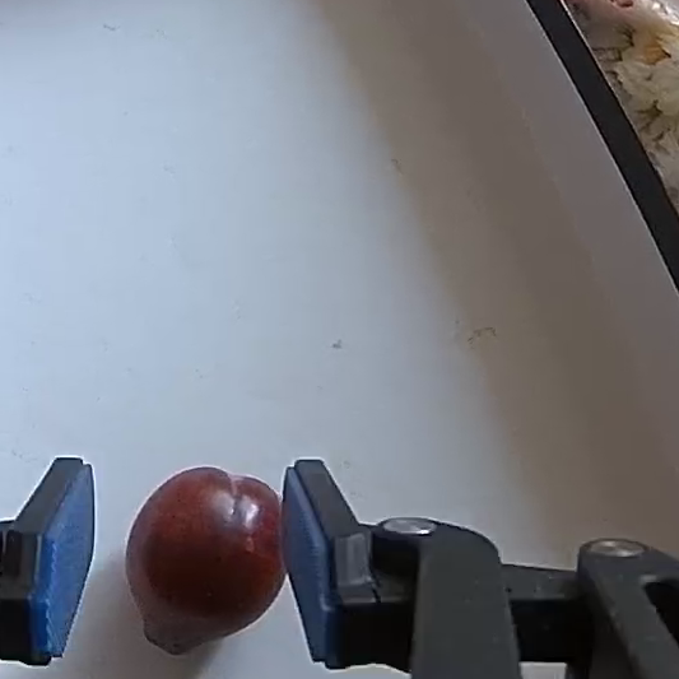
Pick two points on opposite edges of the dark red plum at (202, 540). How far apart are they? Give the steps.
Actual size ≈ 3.9 cm
Opposite edges: (197, 466), (211, 643)
Size in the image = √((211 - 197)² + (643 - 466)²) = 178 px
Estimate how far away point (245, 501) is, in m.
0.195
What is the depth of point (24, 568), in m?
0.104
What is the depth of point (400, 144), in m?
0.262
